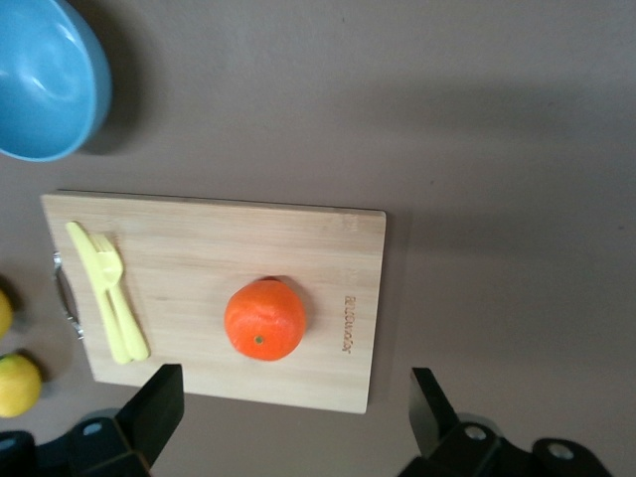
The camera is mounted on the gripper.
Before I do anything, I need to know how wide the wooden cutting board is. [cm]
32.6 cm
Give your best guess for how wide the orange is. [cm]
The orange: about 7.3 cm.
How far is the blue bowl located at (39, 74) from the orange located at (263, 319)? [cm]
Looks like 28.0 cm.
